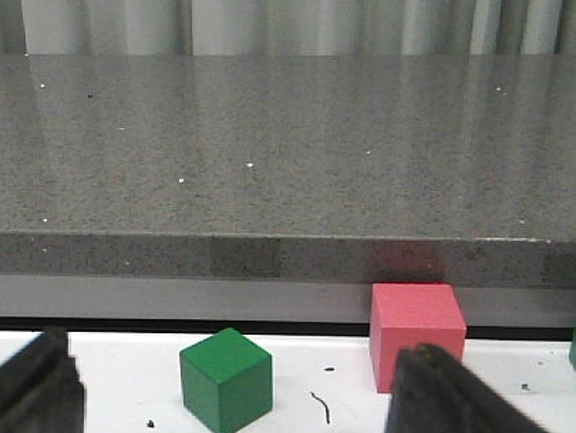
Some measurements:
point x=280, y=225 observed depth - 56.8cm
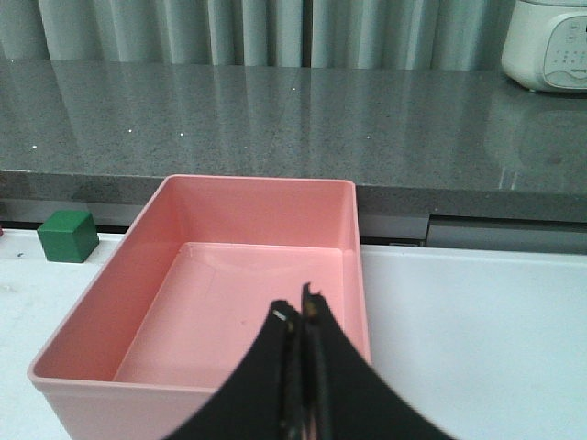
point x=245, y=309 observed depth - 50.8cm
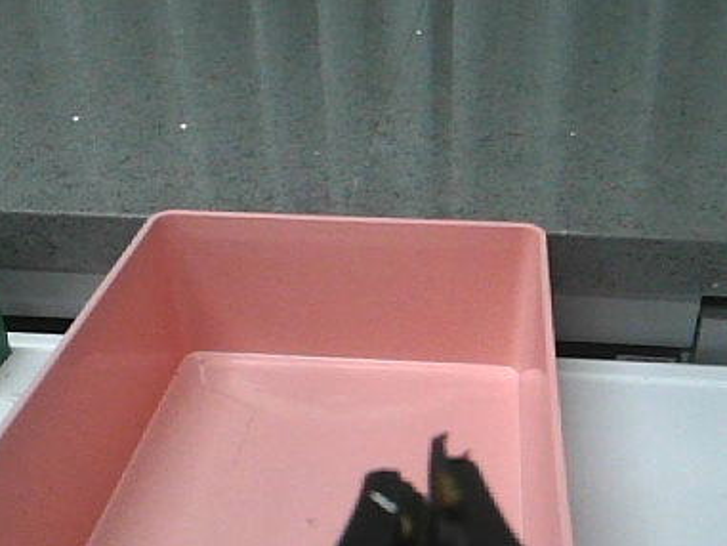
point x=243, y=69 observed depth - 85.7cm
